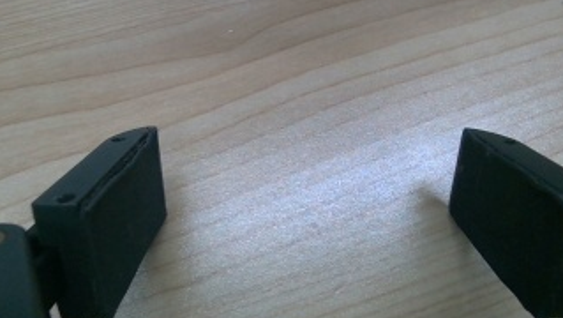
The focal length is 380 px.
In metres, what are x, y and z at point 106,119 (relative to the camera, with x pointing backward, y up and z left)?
(-0.114, 0.012, 0.052)

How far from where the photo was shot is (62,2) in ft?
0.437

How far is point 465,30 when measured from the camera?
13.1 centimetres

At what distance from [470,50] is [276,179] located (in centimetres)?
8.0

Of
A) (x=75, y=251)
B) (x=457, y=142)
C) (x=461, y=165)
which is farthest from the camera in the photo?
(x=457, y=142)

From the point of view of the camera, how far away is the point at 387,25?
13.1 cm

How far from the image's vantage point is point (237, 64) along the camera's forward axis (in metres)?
0.123

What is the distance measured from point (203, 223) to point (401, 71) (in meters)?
0.077

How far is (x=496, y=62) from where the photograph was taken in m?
0.125

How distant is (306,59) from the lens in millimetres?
124

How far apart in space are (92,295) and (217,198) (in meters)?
0.044

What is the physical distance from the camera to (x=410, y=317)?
0.093 meters

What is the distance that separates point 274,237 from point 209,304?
0.023 metres

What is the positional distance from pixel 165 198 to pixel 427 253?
0.234 ft

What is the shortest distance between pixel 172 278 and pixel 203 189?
0.024 m

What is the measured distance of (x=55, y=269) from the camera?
0.206 feet

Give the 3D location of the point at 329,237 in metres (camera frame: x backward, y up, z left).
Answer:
(-0.101, -0.021, -0.012)

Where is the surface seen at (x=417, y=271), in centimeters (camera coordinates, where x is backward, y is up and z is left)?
(-9.7, -2.9, -3.5)

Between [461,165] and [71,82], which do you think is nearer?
[461,165]

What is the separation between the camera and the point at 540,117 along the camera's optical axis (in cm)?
11.7

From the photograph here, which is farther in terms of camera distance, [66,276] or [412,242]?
[412,242]

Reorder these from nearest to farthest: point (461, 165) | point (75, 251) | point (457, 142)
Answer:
point (75, 251) < point (461, 165) < point (457, 142)

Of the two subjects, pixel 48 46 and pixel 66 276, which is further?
pixel 48 46
